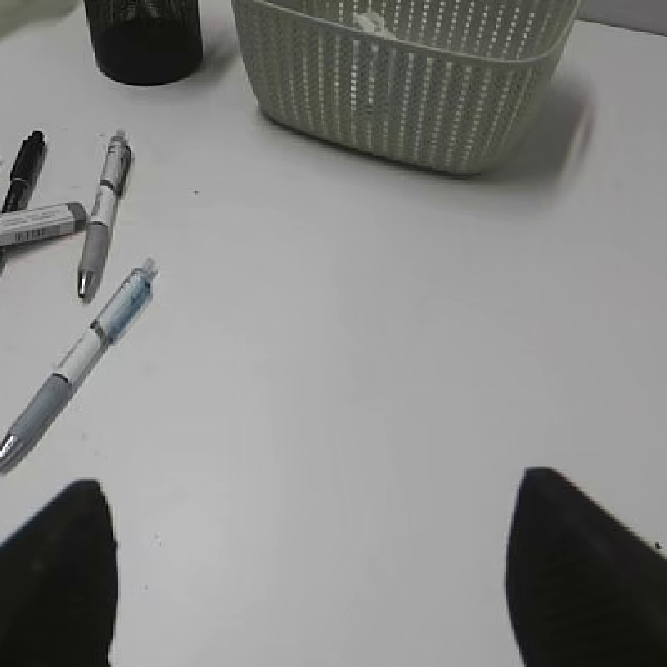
Query: Say the depth of the white pen located at (118, 157). (in cm) Tell me briefly.
Result: I'd estimate 50.6 centimetres.
Query: Say the depth of the basket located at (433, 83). (in cm) Tell me briefly.
Result: I'd estimate 46.3 centimetres.
Query: how much left or right till im lined up with the basket
(in cm) Tell me briefly.
Result: Approximately 7.3 centimetres right.
